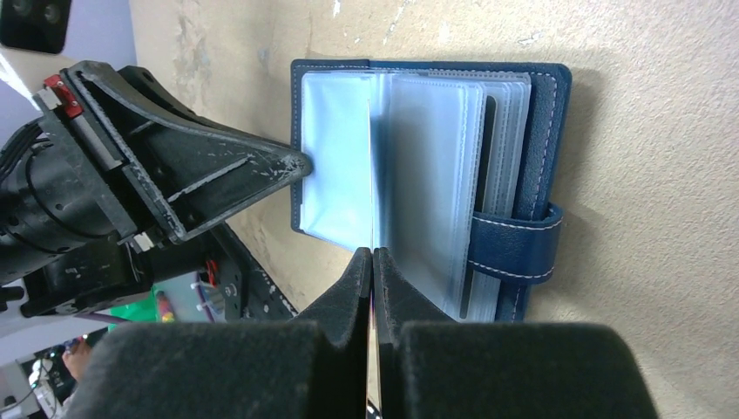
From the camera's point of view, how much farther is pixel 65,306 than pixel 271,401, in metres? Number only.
0.285
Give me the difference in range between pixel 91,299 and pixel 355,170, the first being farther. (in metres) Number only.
0.124
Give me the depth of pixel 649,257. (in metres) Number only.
0.116
